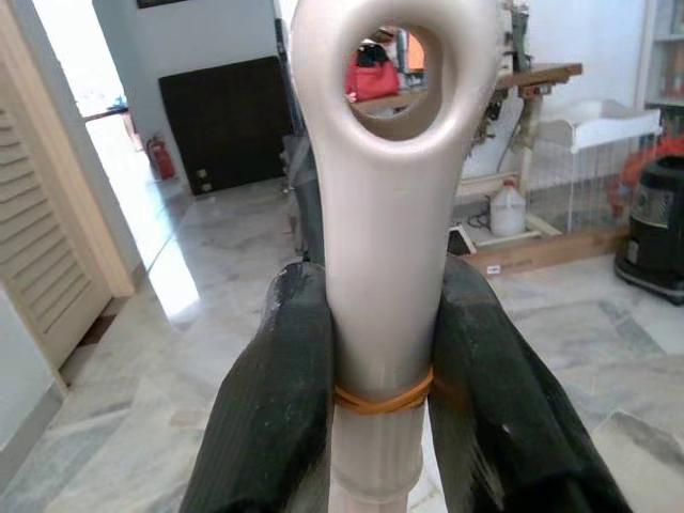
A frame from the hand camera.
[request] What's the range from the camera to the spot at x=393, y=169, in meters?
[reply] 0.060 m
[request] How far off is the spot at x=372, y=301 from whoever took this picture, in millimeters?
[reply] 71 mm
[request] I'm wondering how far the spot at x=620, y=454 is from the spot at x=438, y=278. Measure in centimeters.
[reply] 110.4 cm
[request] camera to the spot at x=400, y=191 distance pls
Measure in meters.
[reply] 0.062 m
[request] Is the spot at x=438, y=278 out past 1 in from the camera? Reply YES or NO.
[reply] YES
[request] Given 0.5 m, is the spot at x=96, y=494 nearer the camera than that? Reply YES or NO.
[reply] NO
